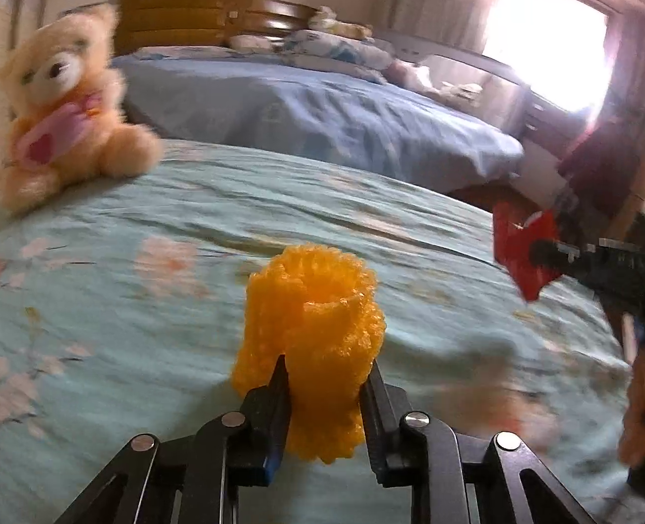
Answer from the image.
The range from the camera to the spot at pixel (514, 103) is 145.8 centimetres.
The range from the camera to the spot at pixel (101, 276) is 16.8 centimetres.
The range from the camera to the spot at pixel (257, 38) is 191.7 centimetres.
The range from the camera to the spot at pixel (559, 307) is 25.8 centimetres.
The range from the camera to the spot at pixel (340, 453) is 10.0 centimetres.
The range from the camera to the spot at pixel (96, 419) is 10.2 centimetres.
